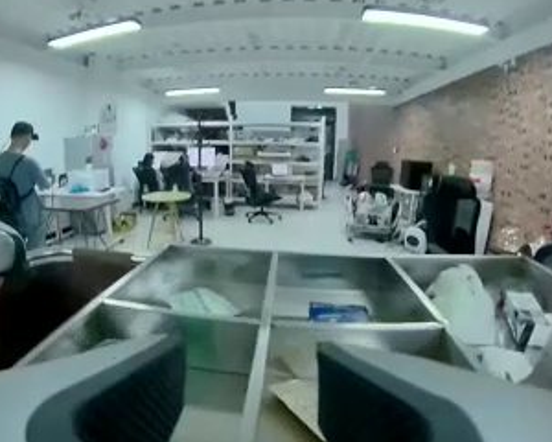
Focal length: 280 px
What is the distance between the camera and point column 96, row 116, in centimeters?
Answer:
About 366.8 centimeters.
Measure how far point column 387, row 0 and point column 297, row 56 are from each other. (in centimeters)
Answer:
I'd say 161.9 centimeters.
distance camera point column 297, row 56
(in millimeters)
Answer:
The camera is 3579 millimeters from point column 297, row 56.
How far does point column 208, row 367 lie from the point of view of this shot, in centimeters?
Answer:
Around 30.8 centimeters.
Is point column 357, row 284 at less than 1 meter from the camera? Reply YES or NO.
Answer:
YES
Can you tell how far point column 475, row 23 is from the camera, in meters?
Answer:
Maybe 1.691 meters.
